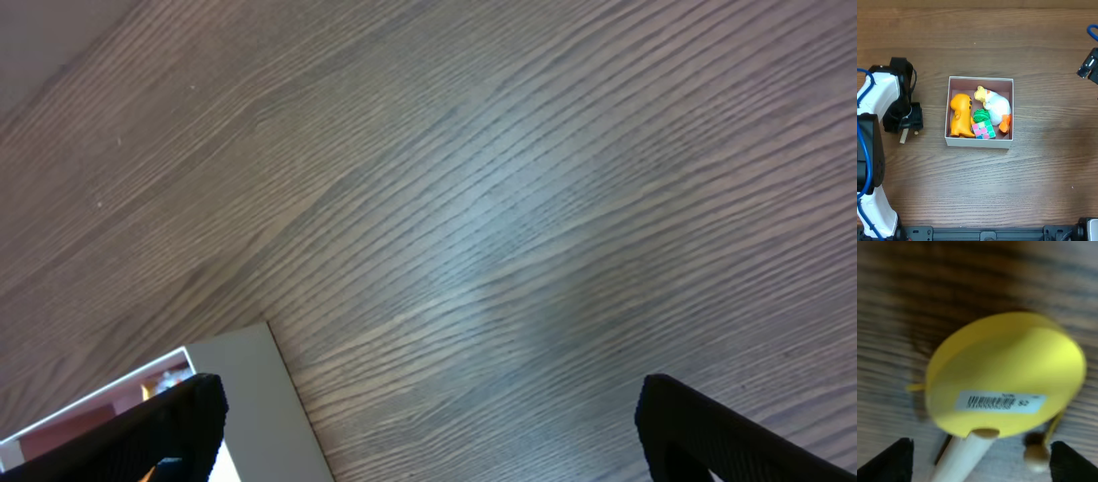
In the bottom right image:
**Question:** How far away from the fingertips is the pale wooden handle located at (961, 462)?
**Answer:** 0.010 meters

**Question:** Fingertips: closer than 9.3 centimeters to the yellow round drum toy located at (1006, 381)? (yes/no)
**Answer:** yes

